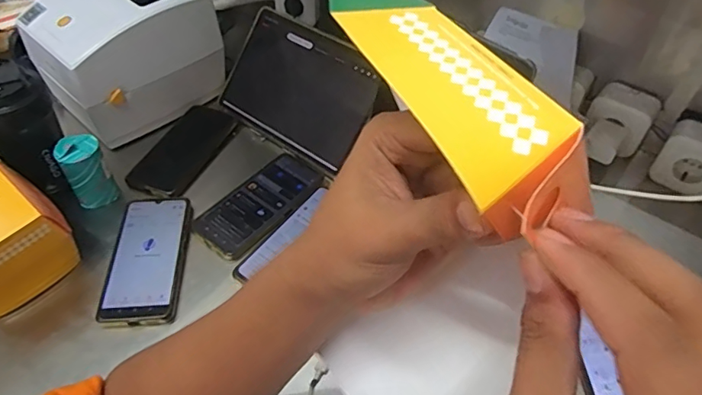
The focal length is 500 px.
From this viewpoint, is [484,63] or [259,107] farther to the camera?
[259,107]

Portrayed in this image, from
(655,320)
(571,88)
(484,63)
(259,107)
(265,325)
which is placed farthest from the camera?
(259,107)

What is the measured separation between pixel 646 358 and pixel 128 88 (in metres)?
0.67

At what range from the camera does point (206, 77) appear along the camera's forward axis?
754mm

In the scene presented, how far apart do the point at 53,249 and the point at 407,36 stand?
49.2cm

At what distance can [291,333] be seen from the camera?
0.932ft

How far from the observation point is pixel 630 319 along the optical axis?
141mm

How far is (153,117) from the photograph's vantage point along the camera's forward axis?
2.381 ft

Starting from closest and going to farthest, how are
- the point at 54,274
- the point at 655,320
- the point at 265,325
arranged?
the point at 655,320
the point at 265,325
the point at 54,274

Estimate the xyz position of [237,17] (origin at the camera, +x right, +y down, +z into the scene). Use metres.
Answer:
(-0.222, -0.354, 0.979)

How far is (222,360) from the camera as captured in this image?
0.32 metres

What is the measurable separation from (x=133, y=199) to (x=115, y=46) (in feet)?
0.63

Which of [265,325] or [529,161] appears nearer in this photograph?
[529,161]

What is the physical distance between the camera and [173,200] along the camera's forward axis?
2.098 feet

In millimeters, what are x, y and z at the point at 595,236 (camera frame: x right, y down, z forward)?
(83, 13, 170)

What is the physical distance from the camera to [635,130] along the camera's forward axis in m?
0.69

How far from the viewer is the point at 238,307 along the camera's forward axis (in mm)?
307

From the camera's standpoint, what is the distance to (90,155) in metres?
0.60

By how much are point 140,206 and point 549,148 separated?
0.57 metres

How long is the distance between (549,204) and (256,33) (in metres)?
0.67

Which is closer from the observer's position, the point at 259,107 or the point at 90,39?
the point at 90,39

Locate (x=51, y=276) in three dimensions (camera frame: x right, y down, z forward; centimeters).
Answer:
(-33.4, 8.8, 55.6)

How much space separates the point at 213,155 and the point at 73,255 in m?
0.23
